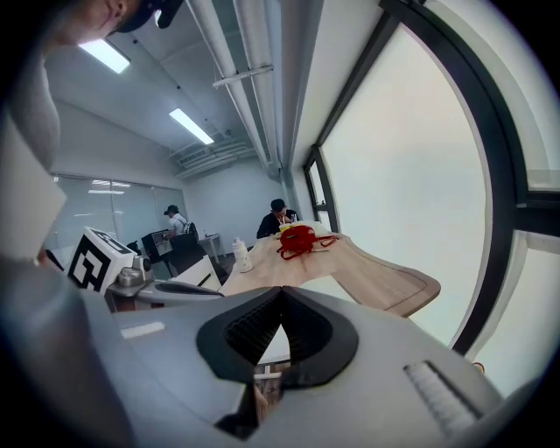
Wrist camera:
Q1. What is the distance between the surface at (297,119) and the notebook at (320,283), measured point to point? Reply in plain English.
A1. 136 centimeters or so.

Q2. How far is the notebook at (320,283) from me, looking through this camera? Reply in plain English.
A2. 39 centimeters.

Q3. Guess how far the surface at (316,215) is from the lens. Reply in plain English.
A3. 266 centimeters from the camera.

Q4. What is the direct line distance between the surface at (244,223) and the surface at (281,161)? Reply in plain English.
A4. Around 201 centimeters, point to point.

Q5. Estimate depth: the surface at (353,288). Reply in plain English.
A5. Roughly 34 centimeters from the viewpoint.

